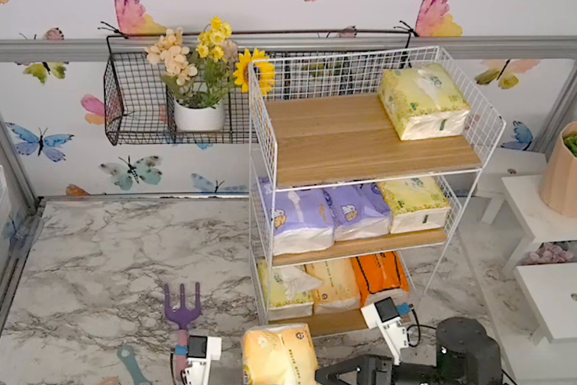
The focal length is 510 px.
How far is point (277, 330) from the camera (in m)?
0.72
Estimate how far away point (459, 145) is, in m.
0.73
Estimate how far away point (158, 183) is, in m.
1.25
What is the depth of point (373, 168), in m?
0.70
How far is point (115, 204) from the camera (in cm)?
122.7
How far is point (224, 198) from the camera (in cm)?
126.9
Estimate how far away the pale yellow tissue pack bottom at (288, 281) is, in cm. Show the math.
Edge pixels: (259, 284), (316, 278)
True span ≈ 11.4 cm
Apparent span = √((316 − 259)² + (284 − 278)²) = 57 px
Depth = focal length × true span ÷ apparent span = 510 × 11.4 ÷ 57 = 102.0 cm
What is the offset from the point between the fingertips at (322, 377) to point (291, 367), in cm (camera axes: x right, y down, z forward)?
-4.7, -2.0, -2.8
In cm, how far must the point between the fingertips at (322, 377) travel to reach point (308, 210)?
25.2
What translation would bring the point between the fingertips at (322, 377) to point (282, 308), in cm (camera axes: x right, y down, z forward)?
-4.1, -6.8, 25.2
